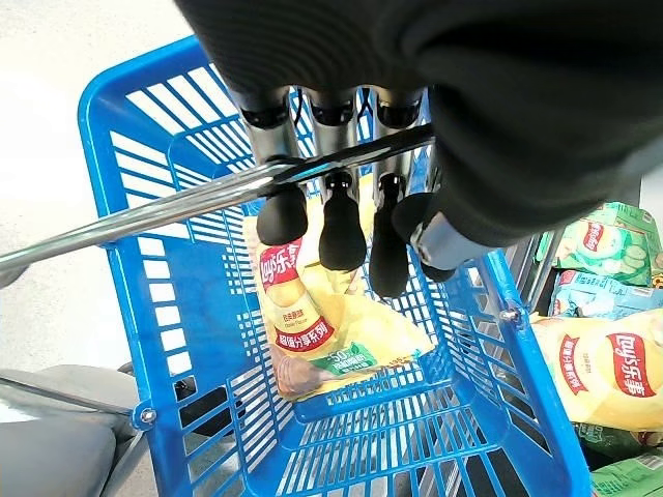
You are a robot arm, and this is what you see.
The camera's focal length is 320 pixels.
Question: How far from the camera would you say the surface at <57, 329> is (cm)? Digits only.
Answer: 92.2

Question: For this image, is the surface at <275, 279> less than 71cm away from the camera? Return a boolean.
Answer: True

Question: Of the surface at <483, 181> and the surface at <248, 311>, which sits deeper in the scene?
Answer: surface at <248, 311>

